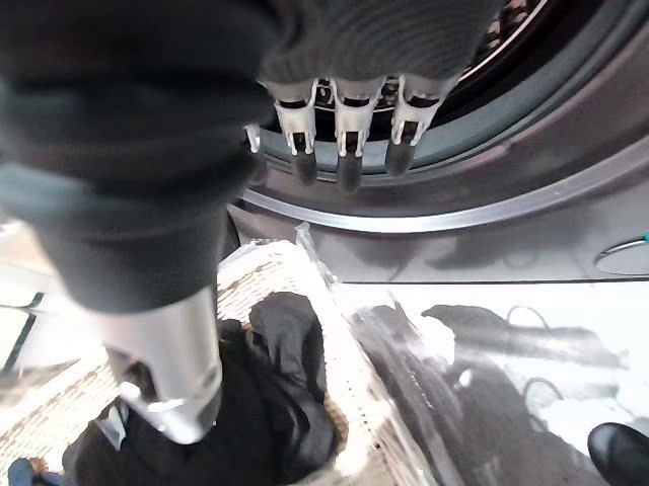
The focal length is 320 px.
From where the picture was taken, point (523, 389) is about 16.6 in away.
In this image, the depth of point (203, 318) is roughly 3.2 in.
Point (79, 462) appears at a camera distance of 9.2 in.
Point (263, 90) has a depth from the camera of 2.4 in.
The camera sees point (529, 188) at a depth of 10.7 in.
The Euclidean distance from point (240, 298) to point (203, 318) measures 8.7 in.
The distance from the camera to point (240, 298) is 11.7 in.
